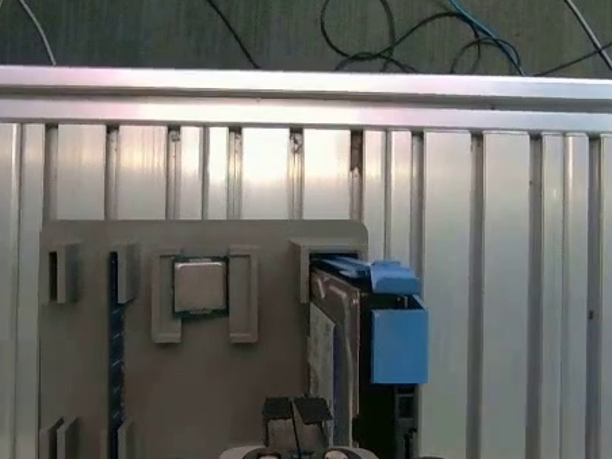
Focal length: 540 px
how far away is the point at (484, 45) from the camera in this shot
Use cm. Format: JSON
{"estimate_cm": 123.8}
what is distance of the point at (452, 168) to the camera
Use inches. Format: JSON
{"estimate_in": 14.3}
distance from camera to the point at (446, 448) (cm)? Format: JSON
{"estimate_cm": 36.3}
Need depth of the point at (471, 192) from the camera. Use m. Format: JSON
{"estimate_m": 0.370}
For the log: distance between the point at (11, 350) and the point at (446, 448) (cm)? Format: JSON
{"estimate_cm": 29.0}
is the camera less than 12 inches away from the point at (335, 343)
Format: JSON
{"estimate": true}
